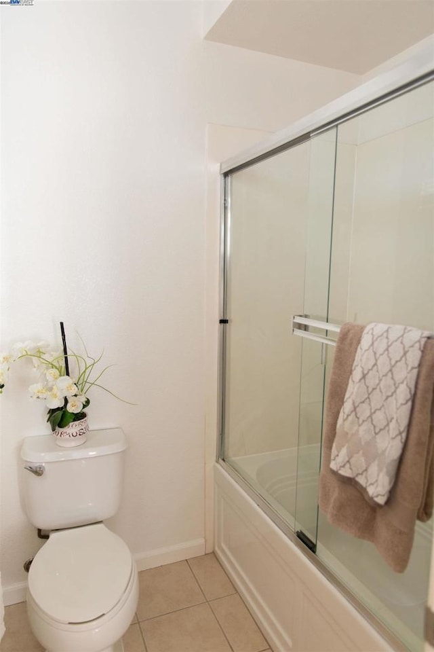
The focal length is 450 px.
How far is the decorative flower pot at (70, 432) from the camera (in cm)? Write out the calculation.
Opposite edges: (55, 441), (88, 428)
Physical size ≈ 14.0 cm
Apparent size = √((88 − 55)² + (441 − 428)²) = 35 px
Distance = focal length × physical size ÷ apparent size = 450 × 14.0 ÷ 35 = 180.0 cm
